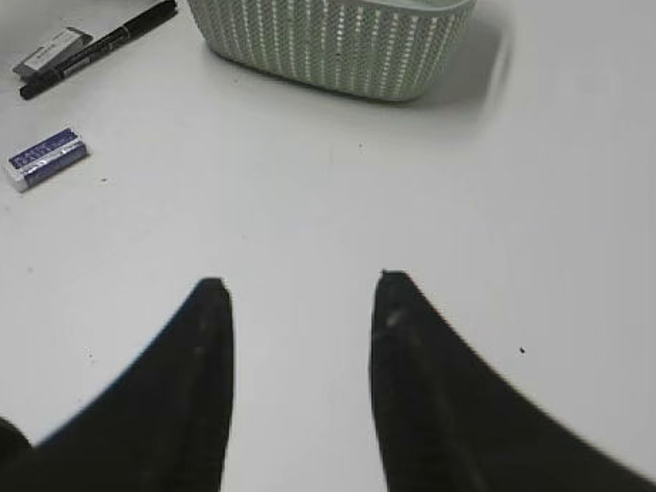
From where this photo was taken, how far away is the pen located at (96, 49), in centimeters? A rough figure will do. 49 centimeters
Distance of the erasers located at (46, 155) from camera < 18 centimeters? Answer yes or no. No
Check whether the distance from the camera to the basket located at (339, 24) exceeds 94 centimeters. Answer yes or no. No
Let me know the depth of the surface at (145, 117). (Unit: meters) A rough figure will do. 0.46 meters
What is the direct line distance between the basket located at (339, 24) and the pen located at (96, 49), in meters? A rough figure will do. 0.19 meters
